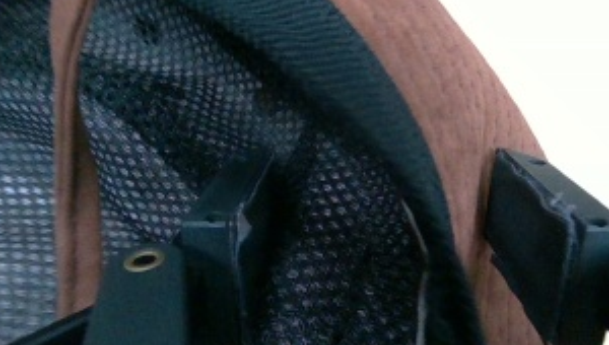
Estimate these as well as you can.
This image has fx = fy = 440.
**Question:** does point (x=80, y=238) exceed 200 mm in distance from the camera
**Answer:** no

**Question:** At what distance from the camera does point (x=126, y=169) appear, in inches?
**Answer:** 4.5 in

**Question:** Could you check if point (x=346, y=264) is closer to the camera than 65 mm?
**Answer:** no

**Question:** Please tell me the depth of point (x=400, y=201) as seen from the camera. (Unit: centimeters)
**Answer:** 8.9 cm

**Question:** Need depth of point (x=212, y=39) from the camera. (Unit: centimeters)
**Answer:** 10.7 cm

